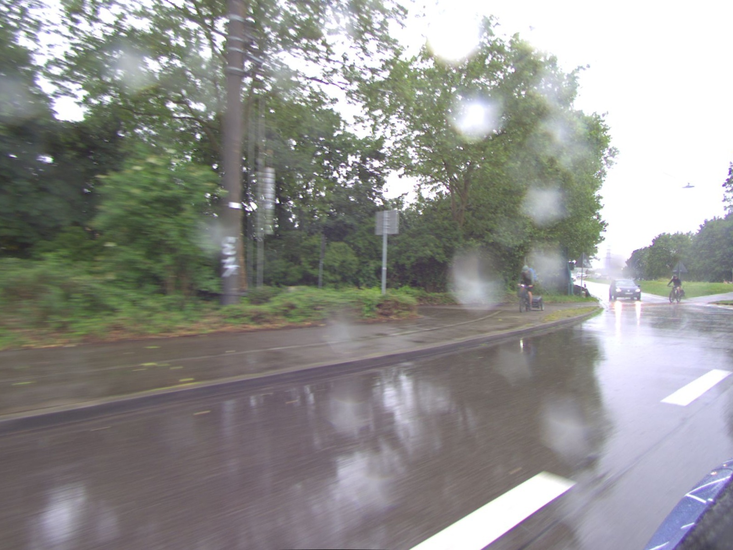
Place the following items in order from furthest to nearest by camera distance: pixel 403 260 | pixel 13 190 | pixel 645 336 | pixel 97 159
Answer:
pixel 403 260 → pixel 97 159 → pixel 13 190 → pixel 645 336

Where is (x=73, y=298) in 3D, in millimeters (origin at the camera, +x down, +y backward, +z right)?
(451, -8599, -5760)

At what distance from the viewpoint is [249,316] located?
10.4 metres

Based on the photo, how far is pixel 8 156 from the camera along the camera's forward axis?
17.0m

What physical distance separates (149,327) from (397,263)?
16578 mm

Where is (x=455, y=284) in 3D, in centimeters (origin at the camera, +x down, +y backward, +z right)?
(50, -2470, 473)

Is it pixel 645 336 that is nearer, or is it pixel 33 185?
pixel 645 336

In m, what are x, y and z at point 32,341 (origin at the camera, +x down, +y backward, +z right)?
(1.08, -7.30, -5.61)

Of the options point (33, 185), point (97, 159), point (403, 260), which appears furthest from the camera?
point (403, 260)

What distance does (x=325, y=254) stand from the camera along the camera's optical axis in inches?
773

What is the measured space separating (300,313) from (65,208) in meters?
12.2

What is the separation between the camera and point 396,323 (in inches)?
477

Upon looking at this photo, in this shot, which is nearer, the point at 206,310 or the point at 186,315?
the point at 186,315

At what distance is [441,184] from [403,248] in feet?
37.3

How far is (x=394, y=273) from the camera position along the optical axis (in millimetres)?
23770

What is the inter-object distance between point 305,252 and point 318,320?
38.8ft

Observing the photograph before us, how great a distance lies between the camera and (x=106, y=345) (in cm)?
789

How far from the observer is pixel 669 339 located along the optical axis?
441 inches

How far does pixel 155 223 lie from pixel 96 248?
669 cm

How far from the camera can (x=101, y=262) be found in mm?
10010

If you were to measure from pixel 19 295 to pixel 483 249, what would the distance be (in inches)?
920

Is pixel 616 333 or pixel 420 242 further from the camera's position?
pixel 420 242

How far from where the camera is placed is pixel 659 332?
41.6 ft
